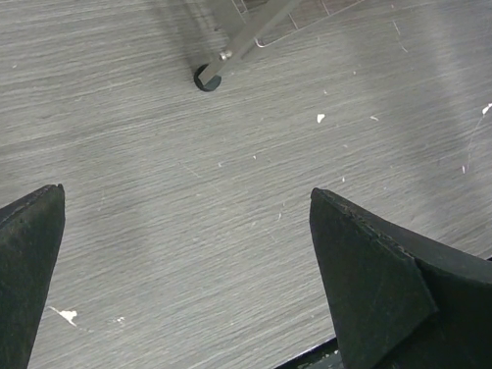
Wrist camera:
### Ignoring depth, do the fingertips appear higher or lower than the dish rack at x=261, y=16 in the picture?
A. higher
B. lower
B.

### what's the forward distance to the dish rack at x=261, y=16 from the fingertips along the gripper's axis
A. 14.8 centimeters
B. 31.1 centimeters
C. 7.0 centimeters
A.

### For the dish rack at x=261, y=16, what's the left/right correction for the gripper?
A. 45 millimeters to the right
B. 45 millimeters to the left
A.

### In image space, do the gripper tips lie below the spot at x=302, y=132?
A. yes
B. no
A.

